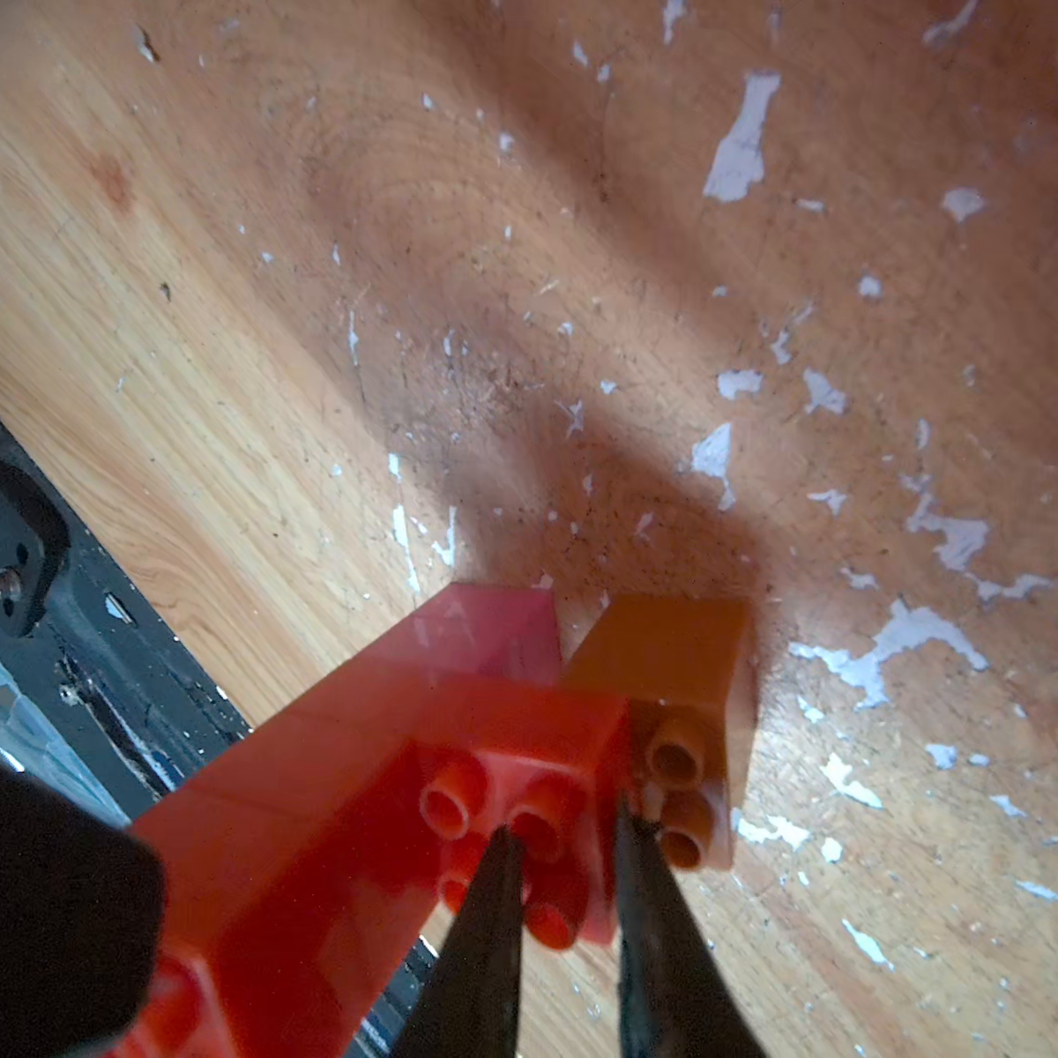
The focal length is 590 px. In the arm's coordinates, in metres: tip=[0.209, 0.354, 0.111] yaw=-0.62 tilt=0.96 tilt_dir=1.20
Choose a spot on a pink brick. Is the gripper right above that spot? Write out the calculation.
Pink brick: pixel (495, 631)
Where the gripper would land: (576, 857)
Error right in the image ≈ -0.025 m
Error up in the image ≈ 0.041 m
Image right, in the arm's axes = (cos(yaw), sin(yaw)) = (cos(-0.62), sin(-0.62)) = (0.814, -0.581)
Image up, in the arm's axes = (-sin(yaw), cos(yaw)) = (0.581, 0.814)
Move = error right · image right + error up · image up = -0.025 · (0.814, -0.581) + 0.041 · (0.581, 0.814) = (0.003, 0.048) m
New position = tip + move = (0.209, 0.354) + (0.003, 0.048) = (0.212, 0.402) m
Length of the move = √(0.003² + 0.048²) = 0.048 m
Lined up (within 0.02 m)? 0.048 ≥ 0.02, so no
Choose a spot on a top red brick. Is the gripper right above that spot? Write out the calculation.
Top red brick: pixel (384, 778)
Where the gripper would land: (576, 857)
Error right in the image ≈ -0.028 m
Error up in the image ≈ 0.010 m
Image right, in the arm's axes = (cos(yaw), sin(yaw)) = (cos(-0.62), sin(-0.62)) = (0.814, -0.581)
Image up, in the arm's axes = (-sin(yaw), cos(yaw)) = (0.581, 0.814)
Move = error right · image right + error up · image up = -0.028 · (0.814, -0.581) + 0.010 · (0.581, 0.814) = (-0.017, 0.024) m
New position = tip + move = (0.209, 0.354) + (-0.017, 0.024) = (0.192, 0.378) m
Length of the move = √((-0.017)² + 0.024²) = 0.029 m
Lined up (within 0.02 m)? 0.029 ≥ 0.02, so no
